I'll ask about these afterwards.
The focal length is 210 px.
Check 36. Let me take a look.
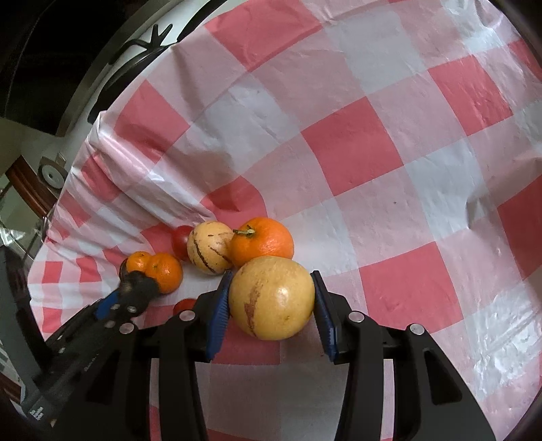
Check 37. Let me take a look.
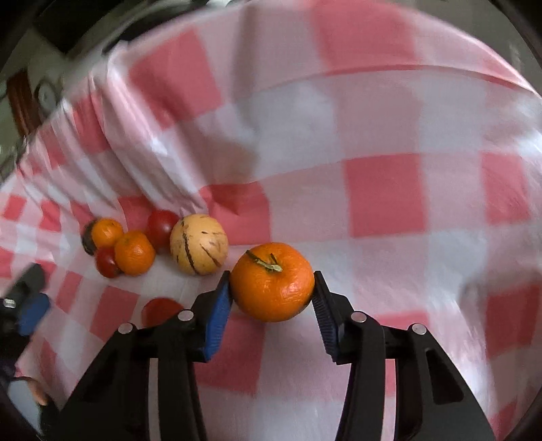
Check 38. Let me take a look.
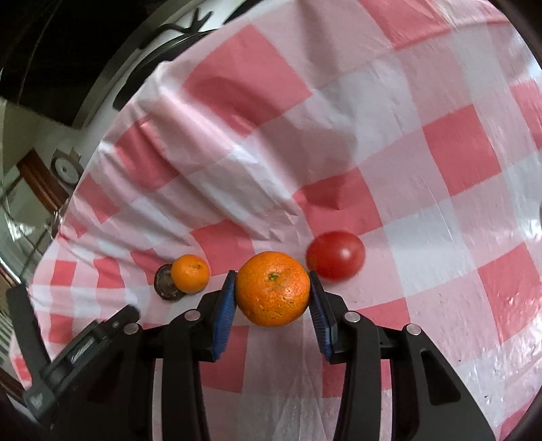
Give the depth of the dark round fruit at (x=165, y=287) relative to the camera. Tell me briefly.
That's 19.6 centimeters.
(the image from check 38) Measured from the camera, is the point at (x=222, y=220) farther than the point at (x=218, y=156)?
yes
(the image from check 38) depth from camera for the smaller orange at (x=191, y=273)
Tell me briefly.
It's 17.8 centimeters away.
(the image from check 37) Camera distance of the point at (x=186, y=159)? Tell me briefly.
It's about 13.5 centimeters away.
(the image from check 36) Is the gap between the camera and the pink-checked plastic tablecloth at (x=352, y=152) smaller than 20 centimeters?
yes
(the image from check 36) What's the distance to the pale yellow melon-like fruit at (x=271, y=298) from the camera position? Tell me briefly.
It's about 8.8 centimeters away.
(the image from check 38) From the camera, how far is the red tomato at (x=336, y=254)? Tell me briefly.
Estimated at 11.3 centimeters.
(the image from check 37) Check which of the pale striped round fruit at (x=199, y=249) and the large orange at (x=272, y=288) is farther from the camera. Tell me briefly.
The pale striped round fruit is further.
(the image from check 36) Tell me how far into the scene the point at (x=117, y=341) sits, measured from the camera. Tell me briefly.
That's 5.4 centimeters.
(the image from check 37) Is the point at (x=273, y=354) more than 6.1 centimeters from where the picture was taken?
yes
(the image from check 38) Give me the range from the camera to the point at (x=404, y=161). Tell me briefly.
Depth: 11.5 centimeters.
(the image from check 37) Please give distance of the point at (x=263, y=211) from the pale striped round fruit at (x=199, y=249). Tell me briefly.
About 5.6 centimeters.
